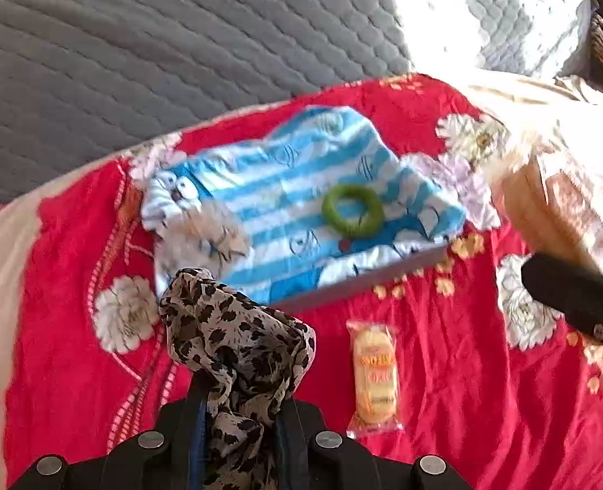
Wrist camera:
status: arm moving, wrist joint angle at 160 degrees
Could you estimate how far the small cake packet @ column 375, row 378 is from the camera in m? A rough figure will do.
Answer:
From where the picture was taken, the small cake packet @ column 375, row 378 is about 0.28 m away.
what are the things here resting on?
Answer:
a red floral cloth
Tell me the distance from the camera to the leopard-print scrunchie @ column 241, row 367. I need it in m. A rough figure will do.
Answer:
The camera depth at the leopard-print scrunchie @ column 241, row 367 is 0.10 m.
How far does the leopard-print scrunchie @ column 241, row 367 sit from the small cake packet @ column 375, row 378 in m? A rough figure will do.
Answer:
In the real scene, the small cake packet @ column 375, row 378 and the leopard-print scrunchie @ column 241, row 367 are separated by 0.21 m, point to point.
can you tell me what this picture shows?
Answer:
a black gripper is holding a leopard-print piece of fabric near a blue and white striped cloth with a green ring on it, and a small clear snack packet lies nearby.
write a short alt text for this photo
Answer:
a gripper holding leopard-print fabric beside a cloth-lined box and a snack packet.
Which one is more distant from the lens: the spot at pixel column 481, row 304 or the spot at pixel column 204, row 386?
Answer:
Given the spot at pixel column 481, row 304 and the spot at pixel column 204, row 386, the farther one from the lens is the spot at pixel column 481, row 304.
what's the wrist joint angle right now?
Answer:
160 degrees
